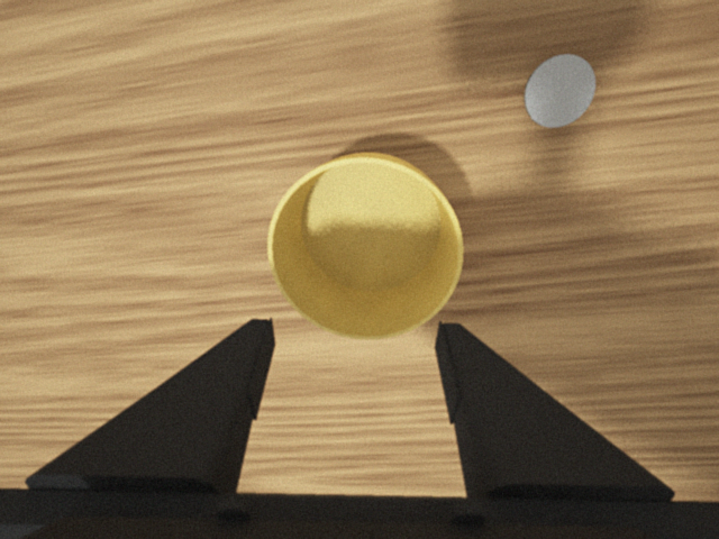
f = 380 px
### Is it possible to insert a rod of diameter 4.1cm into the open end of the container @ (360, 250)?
Yes

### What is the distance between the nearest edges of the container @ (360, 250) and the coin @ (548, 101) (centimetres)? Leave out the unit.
4.0

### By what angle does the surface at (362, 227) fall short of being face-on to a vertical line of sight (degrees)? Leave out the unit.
0

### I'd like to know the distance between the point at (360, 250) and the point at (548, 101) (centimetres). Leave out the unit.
8.4

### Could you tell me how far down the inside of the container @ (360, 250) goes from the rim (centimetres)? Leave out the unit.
3.0

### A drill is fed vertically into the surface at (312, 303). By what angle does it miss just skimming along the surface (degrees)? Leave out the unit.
3

